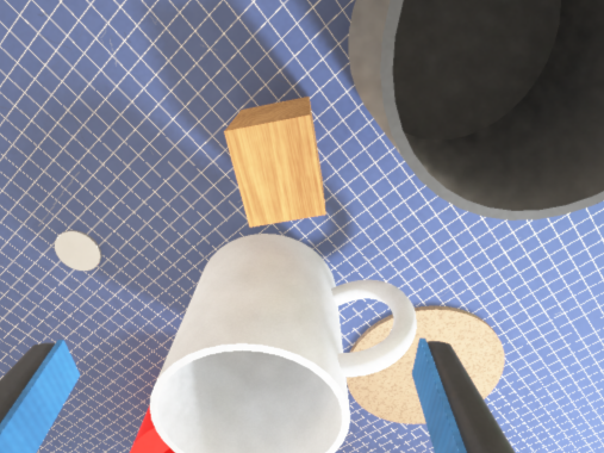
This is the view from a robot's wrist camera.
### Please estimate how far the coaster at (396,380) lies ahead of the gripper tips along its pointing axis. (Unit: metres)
0.12 m

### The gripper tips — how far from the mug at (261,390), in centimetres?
14 cm

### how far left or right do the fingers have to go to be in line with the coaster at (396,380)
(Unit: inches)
right by 3 in

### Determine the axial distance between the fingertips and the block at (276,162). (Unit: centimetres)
9 cm

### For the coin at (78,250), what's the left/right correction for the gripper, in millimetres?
left by 113 mm

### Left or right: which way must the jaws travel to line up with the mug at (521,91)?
right

